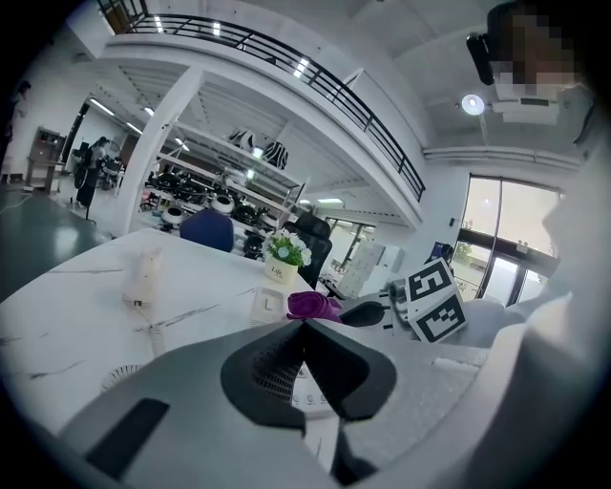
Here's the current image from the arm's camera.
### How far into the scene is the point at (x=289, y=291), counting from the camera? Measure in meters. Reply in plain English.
The camera is 0.48 m from the point at (x=289, y=291).

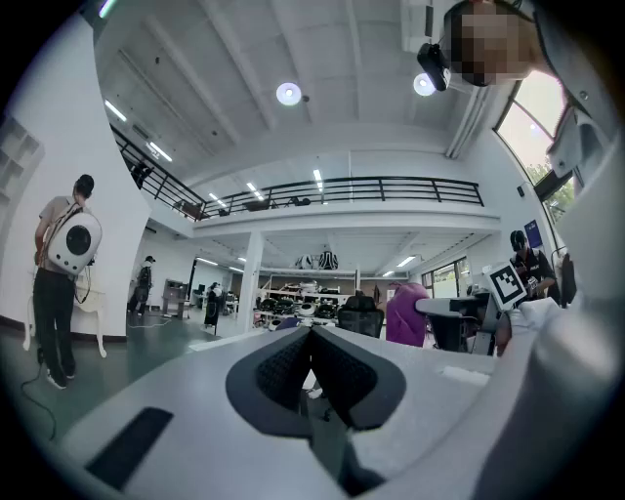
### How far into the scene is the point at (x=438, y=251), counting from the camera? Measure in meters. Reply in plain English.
The camera is 3.67 m from the point at (x=438, y=251).

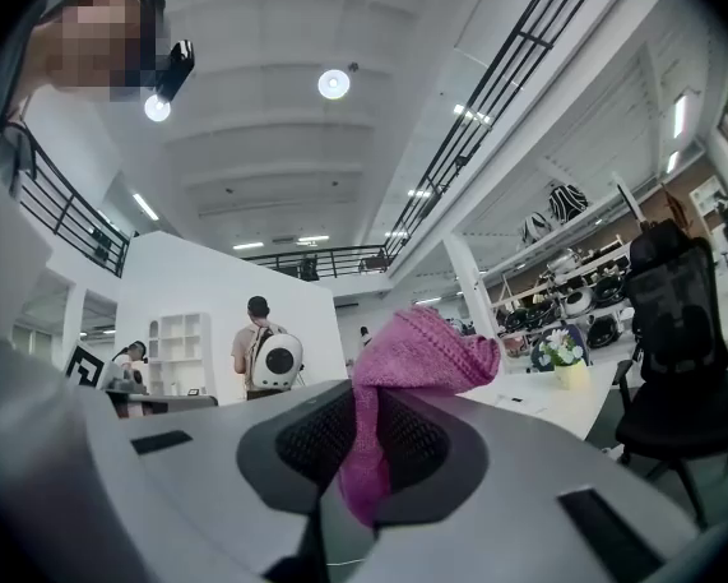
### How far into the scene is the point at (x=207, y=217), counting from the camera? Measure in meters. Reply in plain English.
The camera is 5.18 m from the point at (x=207, y=217).

